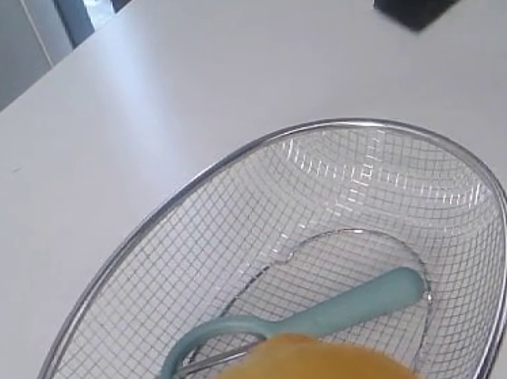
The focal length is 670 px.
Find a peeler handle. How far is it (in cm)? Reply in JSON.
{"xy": [400, 286], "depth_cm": 40.2}
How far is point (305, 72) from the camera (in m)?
0.608
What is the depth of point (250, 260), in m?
0.442
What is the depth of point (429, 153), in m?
0.421
